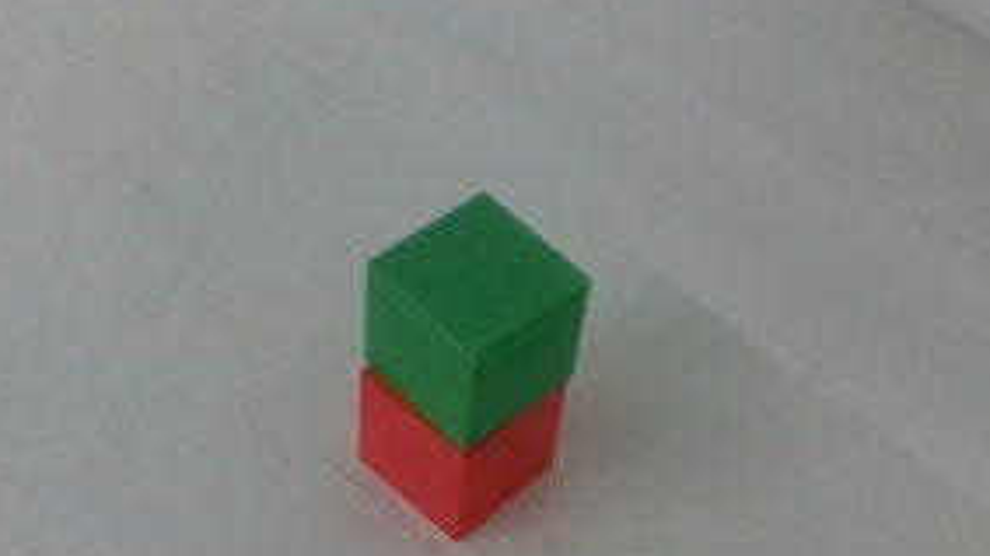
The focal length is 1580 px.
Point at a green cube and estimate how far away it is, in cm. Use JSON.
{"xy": [477, 298], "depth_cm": 47.5}
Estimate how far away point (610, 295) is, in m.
0.617
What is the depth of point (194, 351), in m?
0.593
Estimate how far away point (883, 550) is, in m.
0.558
